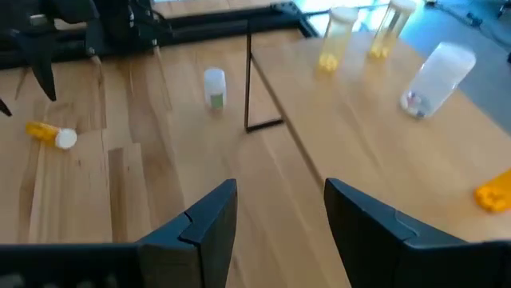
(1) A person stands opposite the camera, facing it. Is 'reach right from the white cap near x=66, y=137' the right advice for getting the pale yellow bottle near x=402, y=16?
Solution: No.
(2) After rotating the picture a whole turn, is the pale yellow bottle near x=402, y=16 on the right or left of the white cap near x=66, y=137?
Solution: Right.
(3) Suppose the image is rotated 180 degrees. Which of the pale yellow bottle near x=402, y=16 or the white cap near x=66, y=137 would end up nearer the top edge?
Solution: The white cap.
